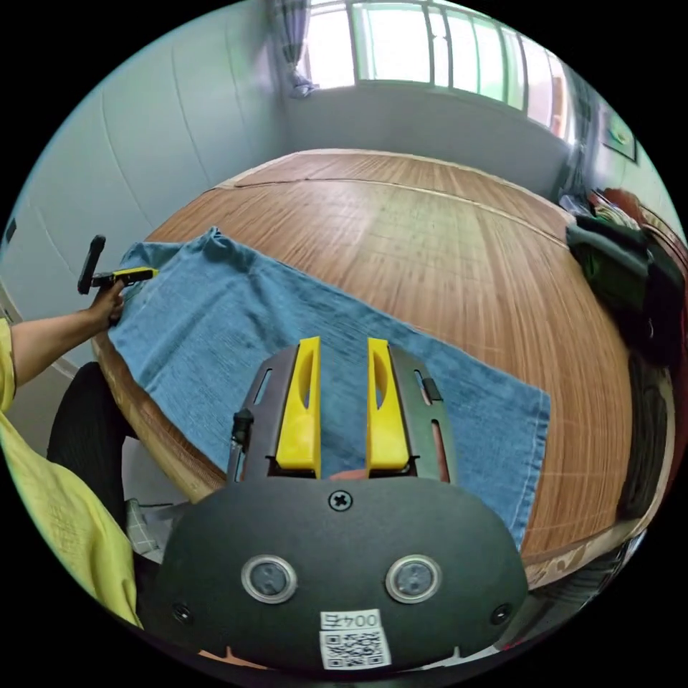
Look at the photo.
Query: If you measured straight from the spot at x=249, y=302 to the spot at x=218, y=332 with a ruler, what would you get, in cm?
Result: 5.9 cm
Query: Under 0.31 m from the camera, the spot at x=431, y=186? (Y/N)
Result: N
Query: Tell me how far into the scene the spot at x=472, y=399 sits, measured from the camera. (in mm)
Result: 182 mm
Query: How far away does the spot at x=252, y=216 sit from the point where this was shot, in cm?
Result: 41.9 cm
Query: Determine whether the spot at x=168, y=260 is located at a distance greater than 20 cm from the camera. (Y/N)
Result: Y
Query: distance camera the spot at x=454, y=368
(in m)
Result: 0.198 m
